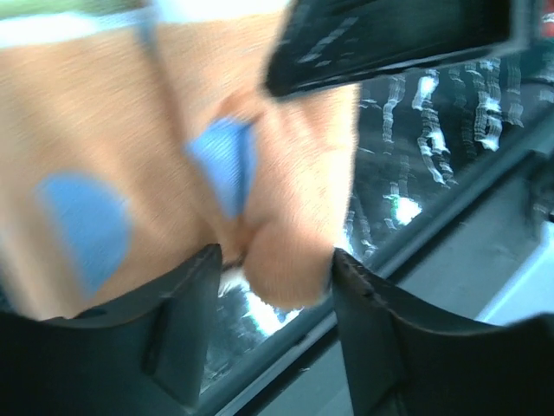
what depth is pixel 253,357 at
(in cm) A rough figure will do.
20 centimeters
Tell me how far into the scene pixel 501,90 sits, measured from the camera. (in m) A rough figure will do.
0.25 meters
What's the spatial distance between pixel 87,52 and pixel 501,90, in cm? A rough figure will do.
27 centimeters
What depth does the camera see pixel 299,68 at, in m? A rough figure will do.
0.12 meters
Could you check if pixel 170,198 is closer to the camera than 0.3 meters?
yes
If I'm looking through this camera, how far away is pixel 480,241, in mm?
290 millimeters
